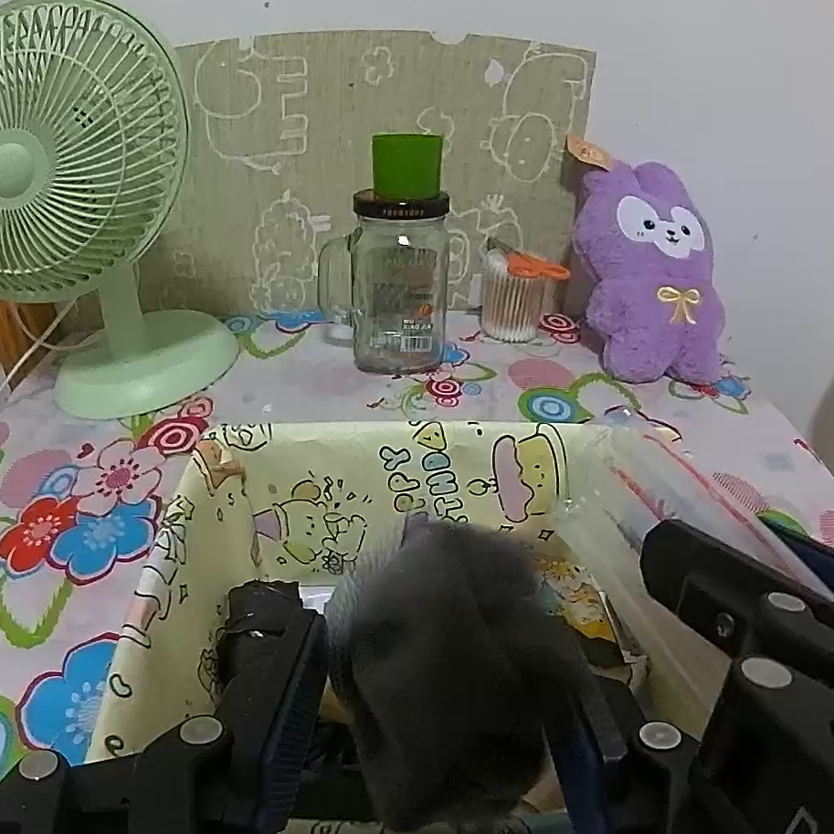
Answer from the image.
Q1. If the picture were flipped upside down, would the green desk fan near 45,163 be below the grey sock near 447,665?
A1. yes

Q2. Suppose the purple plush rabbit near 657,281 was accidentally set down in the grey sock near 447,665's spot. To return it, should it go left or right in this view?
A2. right

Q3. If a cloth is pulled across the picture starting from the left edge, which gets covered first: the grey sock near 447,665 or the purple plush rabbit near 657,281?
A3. the grey sock

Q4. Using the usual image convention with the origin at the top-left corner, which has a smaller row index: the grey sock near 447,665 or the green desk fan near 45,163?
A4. the green desk fan

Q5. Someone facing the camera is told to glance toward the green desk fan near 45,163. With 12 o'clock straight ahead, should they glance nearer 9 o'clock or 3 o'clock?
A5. 3 o'clock

